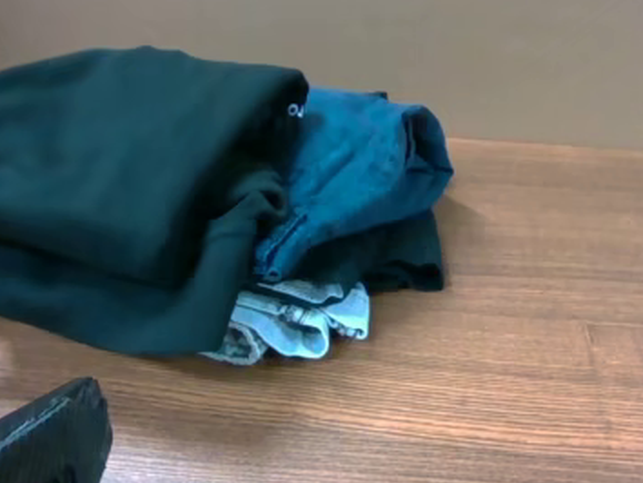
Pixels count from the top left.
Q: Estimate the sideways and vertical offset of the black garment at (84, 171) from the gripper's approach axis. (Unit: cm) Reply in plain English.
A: It's 16.4 cm to the left and 5.0 cm down in the gripper's frame.
